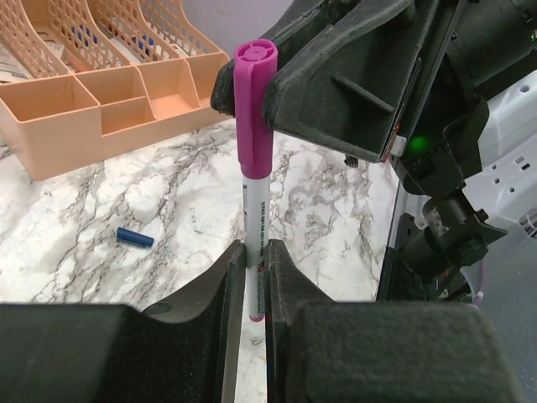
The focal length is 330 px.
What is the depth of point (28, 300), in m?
0.31
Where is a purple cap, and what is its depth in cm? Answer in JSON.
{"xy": [256, 58], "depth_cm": 8.8}
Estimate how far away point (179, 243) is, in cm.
39.7
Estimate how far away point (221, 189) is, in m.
0.47
